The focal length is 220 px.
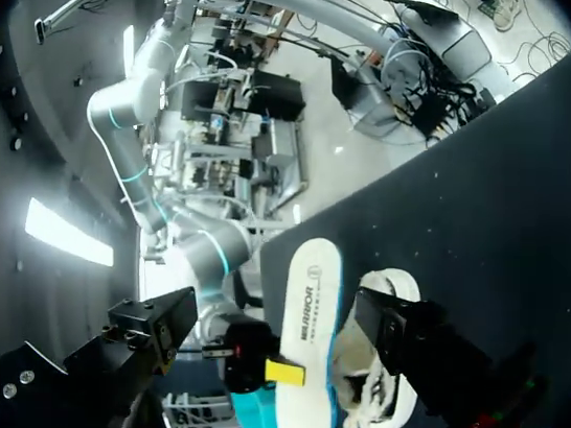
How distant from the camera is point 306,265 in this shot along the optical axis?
200mm

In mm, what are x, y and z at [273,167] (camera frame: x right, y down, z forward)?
(-132, -520, 2432)

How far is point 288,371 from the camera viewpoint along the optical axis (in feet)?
0.557

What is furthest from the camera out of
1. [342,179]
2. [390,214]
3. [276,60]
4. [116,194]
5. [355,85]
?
[116,194]

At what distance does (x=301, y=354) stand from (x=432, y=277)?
0.577 feet

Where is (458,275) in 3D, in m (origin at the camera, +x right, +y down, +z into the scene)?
(0.194, 0.067, 0.184)

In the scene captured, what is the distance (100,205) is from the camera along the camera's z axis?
2.939 m

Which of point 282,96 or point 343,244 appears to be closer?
point 343,244

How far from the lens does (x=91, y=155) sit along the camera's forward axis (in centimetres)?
247.7

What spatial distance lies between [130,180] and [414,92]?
1134 mm

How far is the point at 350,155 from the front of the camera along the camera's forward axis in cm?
145.0

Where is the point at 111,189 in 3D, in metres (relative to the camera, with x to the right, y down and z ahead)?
(-3.372, -0.485, 3.296)

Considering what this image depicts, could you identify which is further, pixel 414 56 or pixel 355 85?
pixel 355 85

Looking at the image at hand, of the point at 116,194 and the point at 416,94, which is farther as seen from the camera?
the point at 116,194

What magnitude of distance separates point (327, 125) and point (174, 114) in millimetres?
4780

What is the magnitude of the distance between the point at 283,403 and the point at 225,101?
2.447 meters

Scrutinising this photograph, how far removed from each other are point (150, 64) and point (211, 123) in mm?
2029

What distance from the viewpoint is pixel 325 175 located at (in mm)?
1725

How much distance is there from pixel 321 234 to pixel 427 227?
0.242 m

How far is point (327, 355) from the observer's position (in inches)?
5.99

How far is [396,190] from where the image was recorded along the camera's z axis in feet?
0.922

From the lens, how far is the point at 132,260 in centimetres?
443.0

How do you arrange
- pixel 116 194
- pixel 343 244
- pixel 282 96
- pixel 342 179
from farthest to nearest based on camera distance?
pixel 116 194
pixel 282 96
pixel 342 179
pixel 343 244
